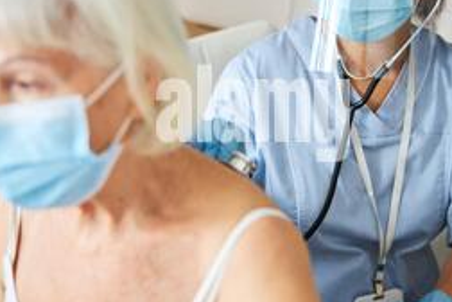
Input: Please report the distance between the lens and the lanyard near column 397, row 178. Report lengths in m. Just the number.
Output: 1.43
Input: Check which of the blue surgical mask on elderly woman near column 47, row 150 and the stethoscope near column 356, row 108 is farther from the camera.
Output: stethoscope
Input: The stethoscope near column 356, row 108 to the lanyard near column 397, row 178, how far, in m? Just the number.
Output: 0.10
